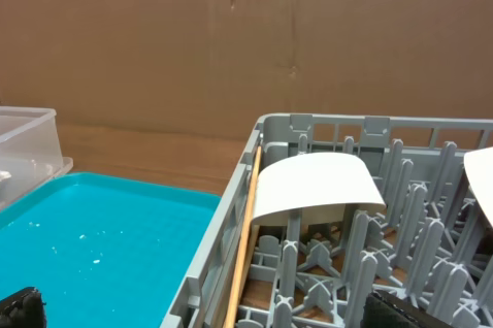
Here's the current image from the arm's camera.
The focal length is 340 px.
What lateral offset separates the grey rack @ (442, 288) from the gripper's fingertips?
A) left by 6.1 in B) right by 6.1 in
B
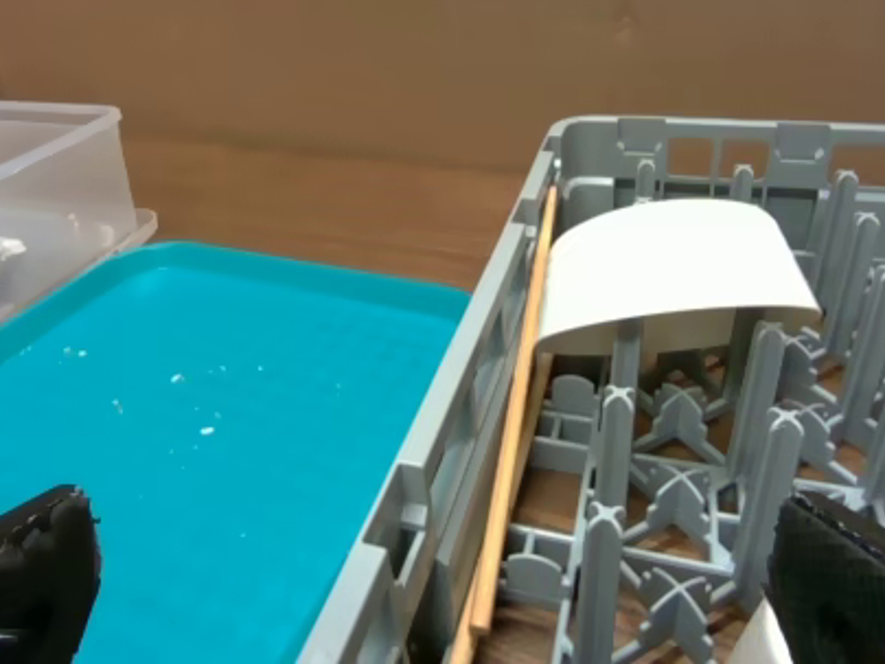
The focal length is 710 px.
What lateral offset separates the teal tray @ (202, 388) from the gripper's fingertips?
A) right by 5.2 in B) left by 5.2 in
B
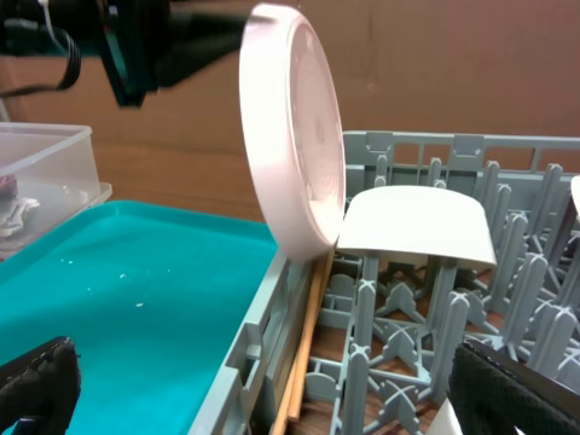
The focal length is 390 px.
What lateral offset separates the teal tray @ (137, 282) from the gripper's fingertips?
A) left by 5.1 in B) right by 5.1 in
A
